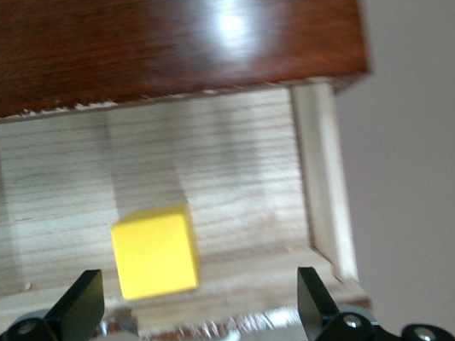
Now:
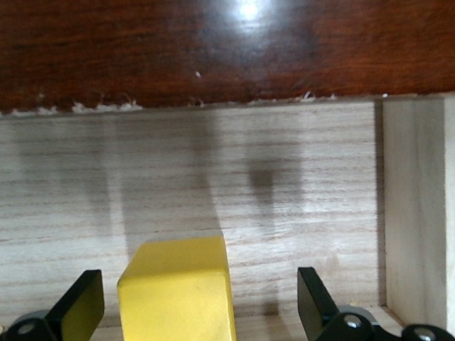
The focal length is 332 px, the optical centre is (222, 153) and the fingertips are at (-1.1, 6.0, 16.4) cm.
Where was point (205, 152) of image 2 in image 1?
[170, 142]
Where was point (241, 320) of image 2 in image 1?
[206, 266]
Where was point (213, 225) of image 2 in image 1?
[180, 195]
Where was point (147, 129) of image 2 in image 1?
[128, 129]
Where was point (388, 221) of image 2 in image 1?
[308, 182]
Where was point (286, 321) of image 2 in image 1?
[241, 265]
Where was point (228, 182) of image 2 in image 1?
[189, 163]
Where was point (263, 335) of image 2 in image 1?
[222, 273]
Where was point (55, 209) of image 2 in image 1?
[64, 192]
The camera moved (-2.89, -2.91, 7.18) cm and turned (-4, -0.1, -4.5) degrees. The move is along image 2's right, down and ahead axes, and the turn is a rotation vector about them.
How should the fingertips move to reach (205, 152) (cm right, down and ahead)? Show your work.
Match in image 1: (170, 142)
Lens distortion: small
Without the rotation = (170, 142) rotated by (4, 0.1, 4.5) degrees = (172, 115)
Shift in y = 115 - 152 = -37 px
Pixels from centre = 115 - 153 = -38 px
Depth = (focal length * move down - pixels from centre * move ahead) / shift = (332 * (-2.91) - (-38) * 7.18) / (-37) = (-966.12 - (-272.84)) / (-37) = -693.28 / (-37) = 18.7 cm
Right of the camera = (x - centre x) * depth / focal length = (205 - 222) * 18.7 / 332 = -1.0 cm
Down from the camera = (y - centre y) * depth / focal length = (152 - 153) * 18.7 / 332 = -0.1 cm
From the fingertips = (right, down, depth) - fingertips = (-1.0, -0.1, 18.7) - (-1.1, 6.0, 16.4) = (0.1, -6.1, 2.3) cm
Between the fingers? no
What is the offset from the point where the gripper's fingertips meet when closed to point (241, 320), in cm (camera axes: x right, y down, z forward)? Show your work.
Match in image 1: (206, 266)
Lens distortion: small
Without the rotation = (206, 266) rotated by (4, 0.1, 4.5) degrees = (199, 239)
Shift in y = 239 - 320 = -81 px
Pixels from centre = 239 - 153 = 86 px
Depth = (focal length * move down - pixels from centre * move ahead) / shift = (332 * (-2.91) - 86 * 7.18) / (-81) = (-966.12 - 617.48) / (-81) = -1583.6 / (-81) = 19.6 cm
Right of the camera = (x - centre x) * depth / focal length = (241 - 222) * 19.6 / 332 = 1.1 cm
Down from the camera = (y - centre y) * depth / focal length = (320 - 153) * 19.6 / 332 = 9.9 cm
From the fingertips = (right, down, depth) - fingertips = (1.1, 9.9, 19.6) - (-1.1, 6.0, 16.4) = (2.2, 3.9, 3.2) cm
Between the fingers? no
